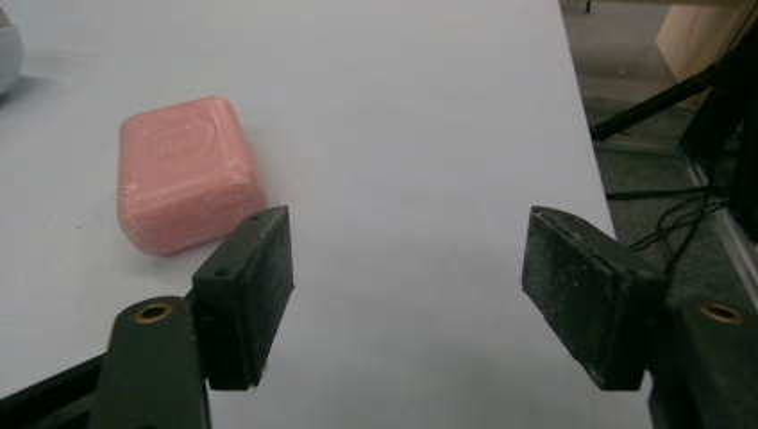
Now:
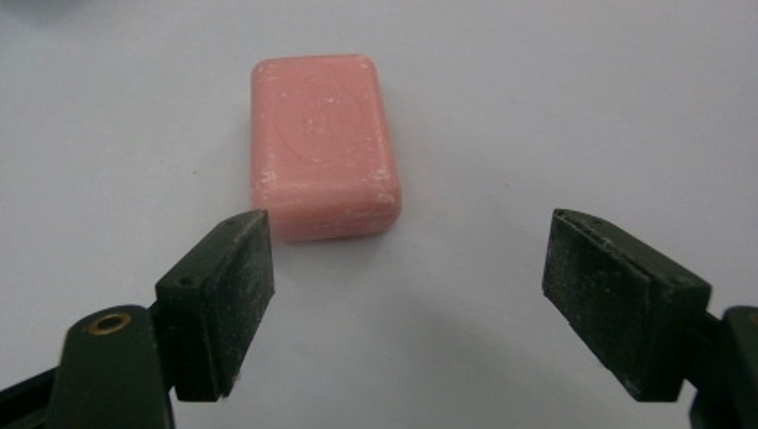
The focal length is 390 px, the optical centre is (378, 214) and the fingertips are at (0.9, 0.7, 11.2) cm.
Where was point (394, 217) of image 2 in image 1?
[258, 200]
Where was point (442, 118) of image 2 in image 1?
[302, 136]
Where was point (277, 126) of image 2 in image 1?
[140, 153]
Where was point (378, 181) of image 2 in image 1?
[231, 168]
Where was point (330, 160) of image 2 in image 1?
[187, 164]
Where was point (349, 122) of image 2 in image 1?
[204, 137]
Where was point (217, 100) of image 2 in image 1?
[99, 170]
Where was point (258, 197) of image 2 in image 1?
[122, 206]
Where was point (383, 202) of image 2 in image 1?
[238, 183]
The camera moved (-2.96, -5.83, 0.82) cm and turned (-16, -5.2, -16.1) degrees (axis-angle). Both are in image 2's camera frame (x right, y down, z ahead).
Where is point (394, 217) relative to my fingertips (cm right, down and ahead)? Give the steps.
Match in image 1: (258, 200)
Lens distortion: small
Corrected for the turn = (258, 200) rotated by (16, 5.2, 16.1) degrees = (314, 60)
Shift in y = 60 - 217 = -157 px
Pixels from centre = 60 - 214 = -154 px
Depth = (focal length * move down - pixels from centre * move ahead) / shift = (390 * (-5.83) - (-154) * 0.82) / (-157) = (-2273.7 - (-126.28)) / (-157) = -2147.42 / (-157) = 13.7 cm
Right of the camera = (x - centre x) * depth / focal length = (394 - 378) * 13.7 / 390 = 0.6 cm
Down from the camera = (y - centre y) * depth / focal length = (217 - 214) * 13.7 / 390 = 0.1 cm
Offset = (right, down, depth) - fingertips = (0.6, 0.1, 13.7) - (0.9, 0.7, 11.2) = (-0.3, -0.6, 2.5) cm
Would closing now pinch that exact spot? no
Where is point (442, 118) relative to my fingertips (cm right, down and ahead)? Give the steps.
Match in image 1: (302, 136)
Lens distortion: small
Corrected for the turn = (302, 136) rotated by (16, 5.2, 16.1) degrees = (375, 0)
Shift in y = 0 - 118 = -118 px
Pixels from centre = 0 - 214 = -214 px
Depth = (focal length * move down - pixels from centre * move ahead) / shift = (390 * (-5.83) - (-214) * 0.82) / (-118) = (-2273.7 - (-175.48)) / (-118) = -2098.22 / (-118) = 17.8 cm
Right of the camera = (x - centre x) * depth / focal length = (442 - 378) * 17.8 / 390 = 2.9 cm
Down from the camera = (y - centre y) * depth / focal length = (118 - 214) * 17.8 / 390 = -4.4 cm
Offset = (right, down, depth) - fingertips = (2.9, -4.4, 17.8) - (0.9, 0.7, 11.2) = (2.0, -5.1, 6.6) cm
Would closing now pinch that exact spot? no
